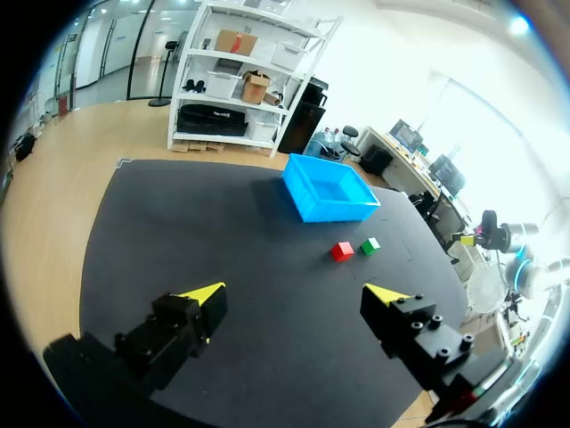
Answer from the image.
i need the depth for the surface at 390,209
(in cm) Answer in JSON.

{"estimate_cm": 66.0}

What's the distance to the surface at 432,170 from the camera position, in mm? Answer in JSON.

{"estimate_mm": 2205}

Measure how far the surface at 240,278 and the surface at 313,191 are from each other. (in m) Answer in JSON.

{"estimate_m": 0.217}

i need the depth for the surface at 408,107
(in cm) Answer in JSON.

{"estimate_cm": 237.2}

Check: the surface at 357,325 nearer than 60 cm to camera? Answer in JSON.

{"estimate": true}

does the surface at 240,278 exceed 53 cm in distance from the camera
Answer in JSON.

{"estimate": false}

